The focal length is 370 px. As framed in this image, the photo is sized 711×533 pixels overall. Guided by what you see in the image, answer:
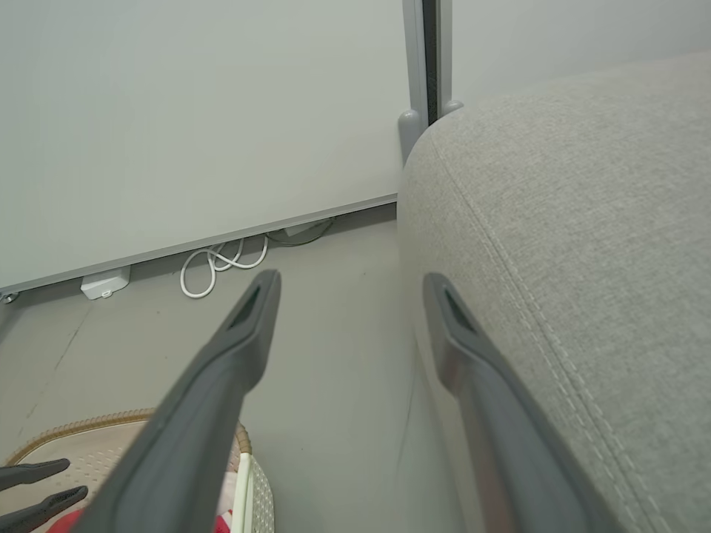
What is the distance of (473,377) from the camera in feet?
0.231

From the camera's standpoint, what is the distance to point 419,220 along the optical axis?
314 mm

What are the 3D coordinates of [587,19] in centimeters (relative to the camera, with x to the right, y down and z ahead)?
(37.8, -40.3, 56.4)

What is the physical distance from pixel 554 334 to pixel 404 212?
0.749 ft

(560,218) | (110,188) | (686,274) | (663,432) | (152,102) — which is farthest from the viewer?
(110,188)

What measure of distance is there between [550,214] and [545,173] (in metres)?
0.039

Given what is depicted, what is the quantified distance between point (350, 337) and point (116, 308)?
52.5 cm

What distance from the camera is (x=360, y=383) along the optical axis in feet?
1.769

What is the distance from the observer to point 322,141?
64.6 centimetres

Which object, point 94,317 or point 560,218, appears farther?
point 94,317

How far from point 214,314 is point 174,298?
0.398 feet

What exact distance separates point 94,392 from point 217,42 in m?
0.609

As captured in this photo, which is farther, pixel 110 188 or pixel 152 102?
pixel 110 188

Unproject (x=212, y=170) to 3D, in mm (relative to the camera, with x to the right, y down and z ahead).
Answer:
(-261, -175, 653)

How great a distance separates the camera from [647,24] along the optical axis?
0.576m

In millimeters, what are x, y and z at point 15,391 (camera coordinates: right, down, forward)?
(-630, 232, 639)

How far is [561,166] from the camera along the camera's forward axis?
0.226 m

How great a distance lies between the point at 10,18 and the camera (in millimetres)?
461

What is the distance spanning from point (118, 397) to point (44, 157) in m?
0.428

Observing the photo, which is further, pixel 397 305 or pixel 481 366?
pixel 397 305

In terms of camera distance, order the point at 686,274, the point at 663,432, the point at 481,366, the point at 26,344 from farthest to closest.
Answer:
the point at 26,344, the point at 686,274, the point at 663,432, the point at 481,366

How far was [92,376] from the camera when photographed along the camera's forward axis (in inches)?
25.00

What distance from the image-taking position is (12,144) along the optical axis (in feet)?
1.871
